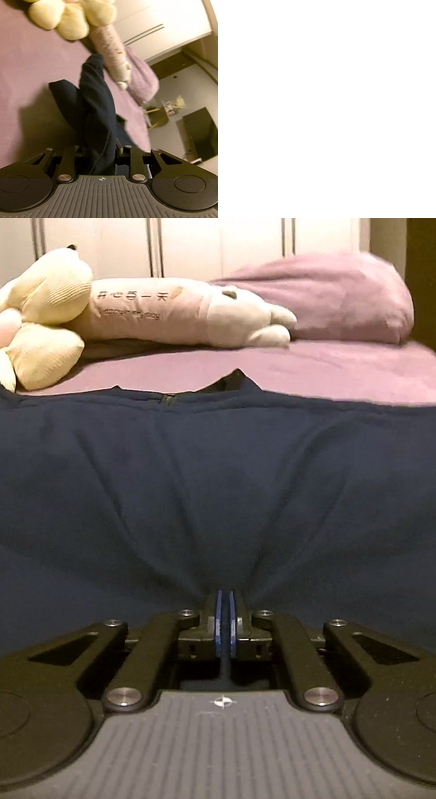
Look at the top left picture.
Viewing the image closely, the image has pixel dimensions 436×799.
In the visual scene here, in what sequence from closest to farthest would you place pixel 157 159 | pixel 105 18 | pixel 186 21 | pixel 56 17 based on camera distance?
pixel 157 159
pixel 56 17
pixel 105 18
pixel 186 21

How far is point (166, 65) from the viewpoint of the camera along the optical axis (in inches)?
130.80

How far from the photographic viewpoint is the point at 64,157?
3.17 inches

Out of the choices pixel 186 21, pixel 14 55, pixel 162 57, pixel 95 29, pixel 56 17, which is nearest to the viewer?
pixel 14 55

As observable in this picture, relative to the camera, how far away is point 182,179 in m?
0.053

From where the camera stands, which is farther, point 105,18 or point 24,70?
point 105,18

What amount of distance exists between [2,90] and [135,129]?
66.7 centimetres

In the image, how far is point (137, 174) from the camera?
0.209 feet

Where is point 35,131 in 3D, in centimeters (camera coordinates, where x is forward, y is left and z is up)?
(20.8, 13.8, -4.4)

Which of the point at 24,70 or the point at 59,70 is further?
the point at 59,70

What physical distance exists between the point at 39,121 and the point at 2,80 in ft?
0.376

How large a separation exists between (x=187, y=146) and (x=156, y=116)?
90.8 cm

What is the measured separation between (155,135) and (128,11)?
223.2 centimetres

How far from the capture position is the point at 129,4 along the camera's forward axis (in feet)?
4.589

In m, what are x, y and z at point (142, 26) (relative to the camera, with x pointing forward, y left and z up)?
(1.670, -0.560, 1.323)

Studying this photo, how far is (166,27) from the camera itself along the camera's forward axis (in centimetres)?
162.5

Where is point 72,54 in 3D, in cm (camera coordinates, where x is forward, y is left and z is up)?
(45.3, 14.3, 21.6)

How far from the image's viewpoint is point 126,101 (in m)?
0.775

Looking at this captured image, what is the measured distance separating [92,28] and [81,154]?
0.606 metres

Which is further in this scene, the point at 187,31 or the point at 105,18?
the point at 187,31

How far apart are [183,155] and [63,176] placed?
87.56 inches

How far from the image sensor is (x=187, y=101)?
2270 millimetres

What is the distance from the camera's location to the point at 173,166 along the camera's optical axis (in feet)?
0.217
